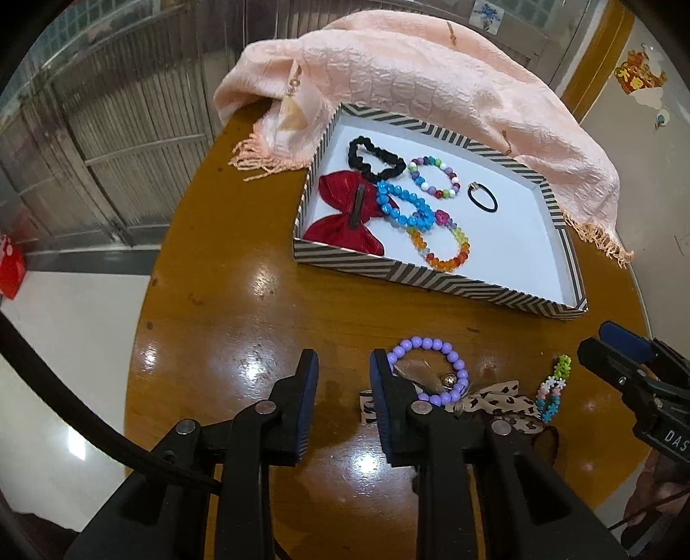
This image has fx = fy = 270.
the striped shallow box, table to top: 3.1 cm.
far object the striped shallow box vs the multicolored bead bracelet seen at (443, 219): The multicolored bead bracelet.
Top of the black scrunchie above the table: 2.3 cm.
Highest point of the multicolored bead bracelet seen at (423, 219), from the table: 2.4 cm.
